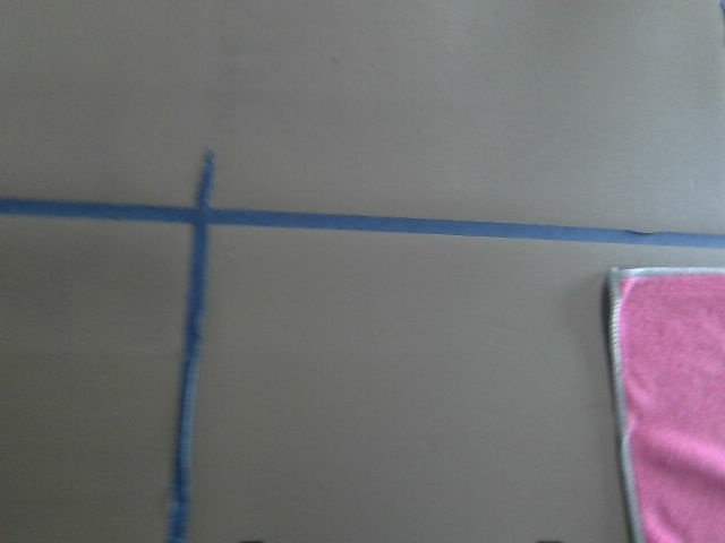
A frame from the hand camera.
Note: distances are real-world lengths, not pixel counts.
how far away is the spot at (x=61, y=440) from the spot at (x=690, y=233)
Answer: The spot at (x=690, y=233) and the spot at (x=61, y=440) are 0.403m apart.
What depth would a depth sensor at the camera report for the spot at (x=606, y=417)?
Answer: As far as I can tell, the spot at (x=606, y=417) is 0.323m from the camera.
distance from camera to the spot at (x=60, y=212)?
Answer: From where the picture was taken, the spot at (x=60, y=212) is about 0.277m away.
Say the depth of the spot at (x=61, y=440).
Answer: The spot at (x=61, y=440) sits 0.260m from the camera.
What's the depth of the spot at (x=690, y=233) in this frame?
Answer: From where the picture was taken, the spot at (x=690, y=233) is about 0.361m away.
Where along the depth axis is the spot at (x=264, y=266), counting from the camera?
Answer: The spot at (x=264, y=266) lies at roughly 0.294m from the camera.
